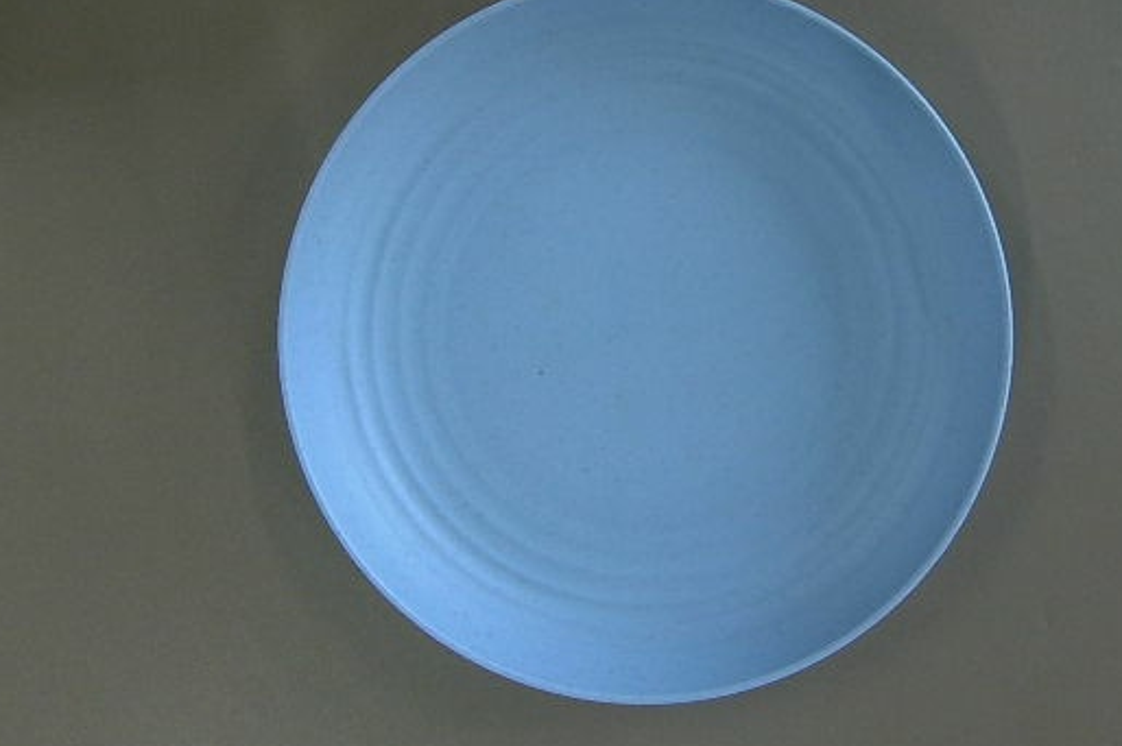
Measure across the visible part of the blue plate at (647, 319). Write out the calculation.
Real size ≈ 23.1 cm
Edge pixels: (280, 337), (1011, 337)
Size in the image = 1011 − 280 = 731 px
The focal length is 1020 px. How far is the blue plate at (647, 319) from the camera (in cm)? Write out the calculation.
Depth = focal length × real size ÷ size in the image = 1020 × 23.1 ÷ 731 = 32.2 cm
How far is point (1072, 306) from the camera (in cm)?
34.1
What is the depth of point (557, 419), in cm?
33.5
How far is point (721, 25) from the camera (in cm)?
32.7
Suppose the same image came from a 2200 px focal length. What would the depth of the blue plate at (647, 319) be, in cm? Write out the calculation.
Depth = focal length × real size ÷ size in the image = 2200 × 23.1 ÷ 731 = 69.5 cm
